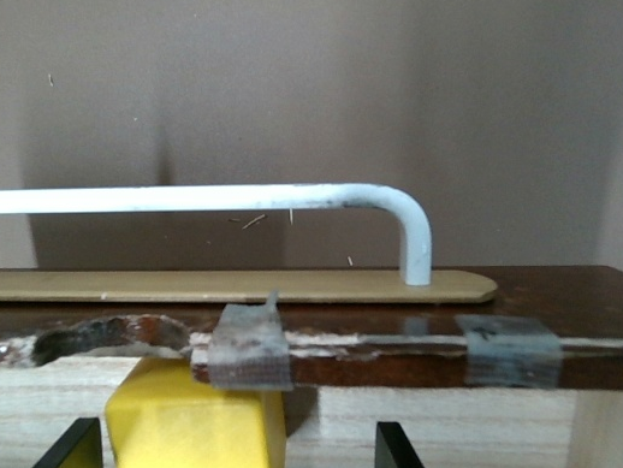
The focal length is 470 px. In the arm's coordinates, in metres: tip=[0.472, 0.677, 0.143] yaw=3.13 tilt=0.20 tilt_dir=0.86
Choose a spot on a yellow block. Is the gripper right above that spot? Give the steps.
Yellow block: pixel (201, 460)
Where the gripper would land: (242, 432)
Error right in the picture ≈ -0.008 m
Error up in the picture ≈ 0.007 m (as if seen from straight overhead; perspective puts the point's pixel below the landing spot)
Picture right, in the arm's axes = (cos(yaw), sin(yaw)) = (cos(3.13), sin(3.13)) = (-1.000, 0.012)
Picture up, in the arm's axes = (-sin(yaw), cos(yaw)) = (-0.012, -1.000)
Move = error right × picture right + error up × picture up = -0.008 × (-1.000, 0.012) + 0.007 × (-0.012, -1.000) = (0.008, -0.007) m
New position = tip + move = (0.472, 0.677) + (0.008, -0.007) = (0.480, 0.670) m
Length of the move = √(0.008² + (-0.007)²) = 0.011 m
Lined up (within 0.02 m)? 0.011 < 0.02, so yes
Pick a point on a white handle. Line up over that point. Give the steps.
White handle: pixel (170, 202)
Where the gripper would land: (242, 432)
Error right in the picture ≈ -0.019 m
Error up in the picture ≈ 0.082 m
Picture right, in the arm's axes = (cos(yaw), sin(yaw)) = (cos(3.13), sin(3.13)) = (-1.000, 0.012)
Picture up, in the arm's axes = (-sin(yaw), cos(yaw)) = (-0.012, -1.000)
Move = error right × picture right + error up × picture up = -0.019 × (-1.000, 0.012) + 0.082 × (-0.012, -1.000) = (0.018, -0.082) m
New position = tip + move = (0.472, 0.677) + (0.018, -0.082) = (0.490, 0.595) m
Length of the move = √(0.018² + (-0.082)²) = 0.084 m
Already lined up (within 0.02 m)? 0.084 ≥ 0.02, so no
